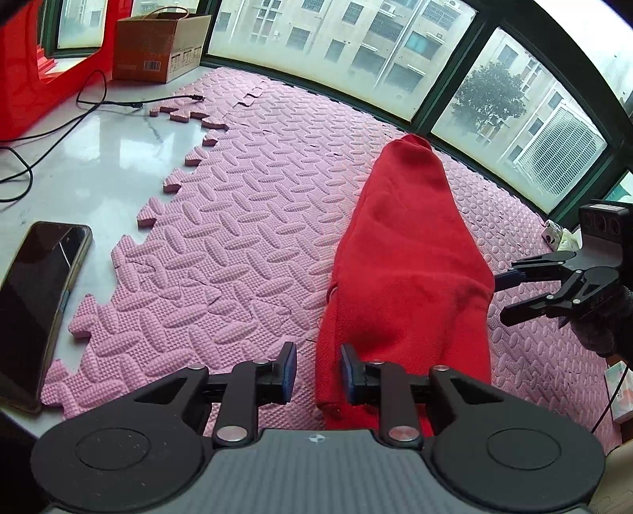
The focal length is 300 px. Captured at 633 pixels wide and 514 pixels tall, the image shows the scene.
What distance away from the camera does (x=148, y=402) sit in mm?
71

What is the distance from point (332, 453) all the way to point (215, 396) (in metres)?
0.054

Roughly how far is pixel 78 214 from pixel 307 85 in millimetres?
599

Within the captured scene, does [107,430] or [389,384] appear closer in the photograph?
[107,430]

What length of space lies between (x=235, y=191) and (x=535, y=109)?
81.6 cm

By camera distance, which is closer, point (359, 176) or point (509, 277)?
point (509, 277)

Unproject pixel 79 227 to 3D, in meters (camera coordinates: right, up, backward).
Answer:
(-0.211, 0.045, -0.193)

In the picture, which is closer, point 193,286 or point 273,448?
point 273,448

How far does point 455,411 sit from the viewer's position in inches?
2.56

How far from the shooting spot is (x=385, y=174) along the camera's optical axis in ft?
1.123

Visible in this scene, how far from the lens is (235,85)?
46.9cm

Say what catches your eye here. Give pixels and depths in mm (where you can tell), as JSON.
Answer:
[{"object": "window", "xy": [356, 44]}, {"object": "pale floor", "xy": [103, 158], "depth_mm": 261}, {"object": "pink foam mat", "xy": [245, 222], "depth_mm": 269}, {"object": "phone", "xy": [40, 301]}, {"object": "cardboard box", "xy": [158, 48]}, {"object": "red garment", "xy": [404, 277], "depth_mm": 229}]

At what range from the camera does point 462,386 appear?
8.3 centimetres

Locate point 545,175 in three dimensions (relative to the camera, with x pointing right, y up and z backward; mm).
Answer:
(722, 328, -687)

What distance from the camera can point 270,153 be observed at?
0.357 meters

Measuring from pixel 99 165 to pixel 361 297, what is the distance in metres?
0.322

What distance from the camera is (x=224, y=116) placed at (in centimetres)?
38.5

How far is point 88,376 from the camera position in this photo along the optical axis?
13.7 cm
